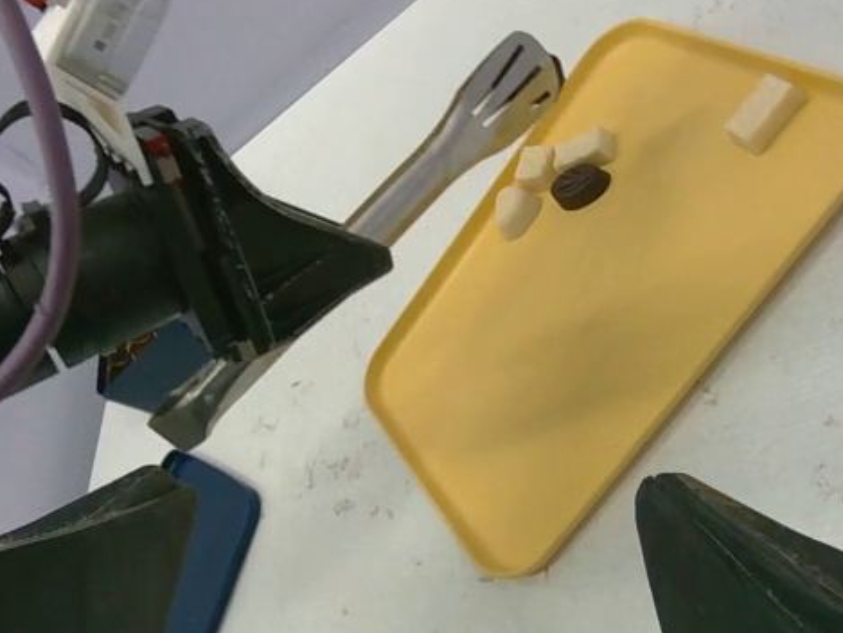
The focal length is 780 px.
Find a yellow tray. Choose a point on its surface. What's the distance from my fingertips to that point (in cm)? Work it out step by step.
Where the fingertips would meet: pixel (409, 485), depth ≈ 14.9 cm
Yellow tray: pixel (567, 326), depth ≈ 45.5 cm
Ahead = object depth - fingertip depth = 45.5 - 14.9 = 30.6 cm
Right of the fingertips ≈ 8.5 cm
Down from the fingertips ≈ -5.5 cm
Straight-line distance = sqrt(ahead^2 + right^2 + down^2) = sqrt(30.6^2 + 8.5^2 + (-5.5)^2) = 32.2 cm
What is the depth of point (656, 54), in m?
0.473
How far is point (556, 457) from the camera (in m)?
0.428
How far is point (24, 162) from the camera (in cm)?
98.5
